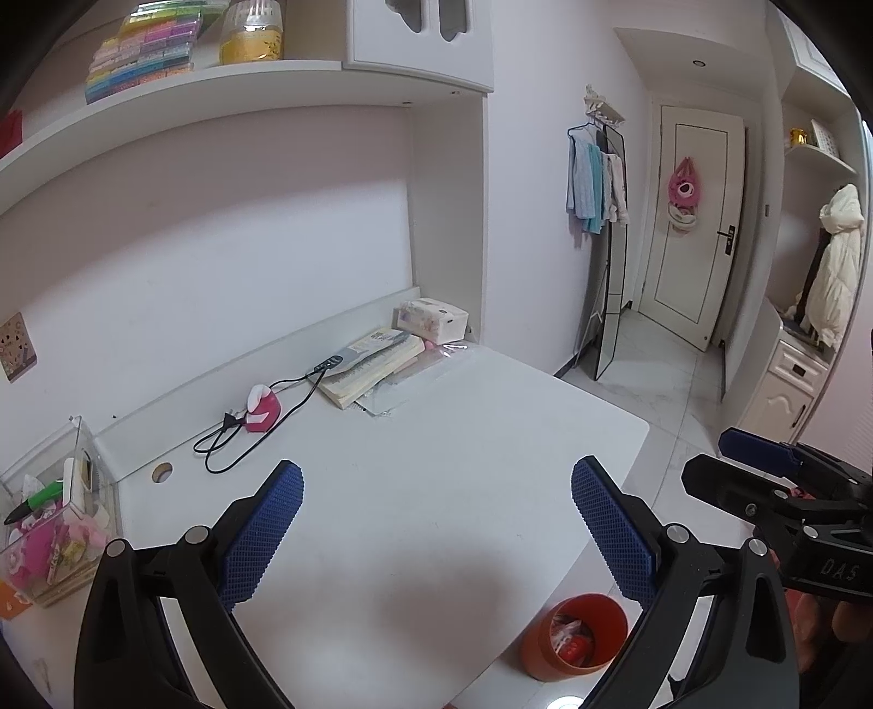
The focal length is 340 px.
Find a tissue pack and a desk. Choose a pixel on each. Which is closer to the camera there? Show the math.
Tissue pack: at (433, 319), depth ≈ 66.7 cm
Desk: at (414, 491), depth ≈ 43.0 cm
Comparison: 43.0 < 66.7
Closer to the camera: desk
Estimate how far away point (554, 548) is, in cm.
34.6
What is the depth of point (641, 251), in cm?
246.5
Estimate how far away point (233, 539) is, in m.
0.067
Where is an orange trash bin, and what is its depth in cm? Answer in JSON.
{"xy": [573, 635], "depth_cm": 68.8}
